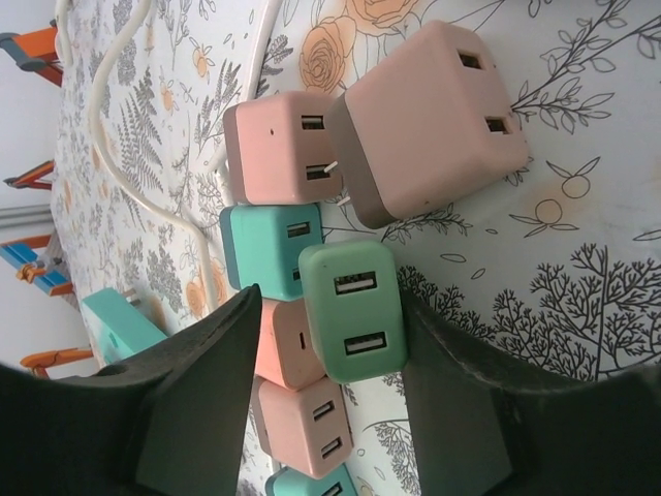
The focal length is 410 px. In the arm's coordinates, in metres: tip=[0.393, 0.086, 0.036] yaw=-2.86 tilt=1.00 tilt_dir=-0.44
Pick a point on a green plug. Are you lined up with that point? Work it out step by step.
Green plug: at (356, 320)
Spot straight below the gripper: (369, 284)
Gap right in the image ≈ 0.026 m (as if seen from straight overhead; perspective puts the point's pixel left of the landing spot)
Gap up in the image ≈ 0.004 m
Image right, in the arm's axes = (cos(yaw), sin(yaw)) = (cos(-2.86), sin(-2.86)) = (-0.961, -0.278)
Image up, in the arm's axes = (-sin(yaw), cos(yaw)) = (0.278, -0.961)
Move = gap right * image right + gap up * image up = 0.026 * (-0.961, -0.278) + 0.004 * (0.278, -0.961) = (-0.024, -0.011) m
Target = tip + move = (0.393, 0.086) + (-0.024, -0.011) = (0.369, 0.075) m
Distance to move = sqrt((-0.024)^2 + (-0.011)^2) = 0.026 m
Lined up (within 0.02 m)? 0.026 >= 0.02, so no
